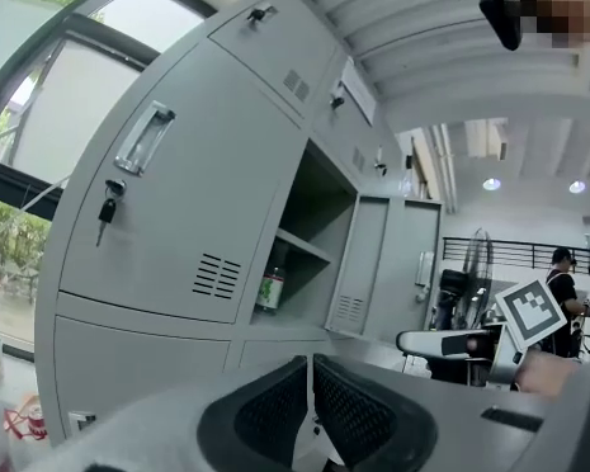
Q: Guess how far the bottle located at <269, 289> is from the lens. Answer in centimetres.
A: 47.9 centimetres
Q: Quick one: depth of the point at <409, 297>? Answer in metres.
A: 0.418 metres
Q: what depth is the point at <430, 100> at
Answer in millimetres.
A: 1277 millimetres
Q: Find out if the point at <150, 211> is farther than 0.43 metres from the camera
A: nope
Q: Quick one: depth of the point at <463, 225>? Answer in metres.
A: 5.231 metres
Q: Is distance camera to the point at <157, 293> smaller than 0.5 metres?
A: yep
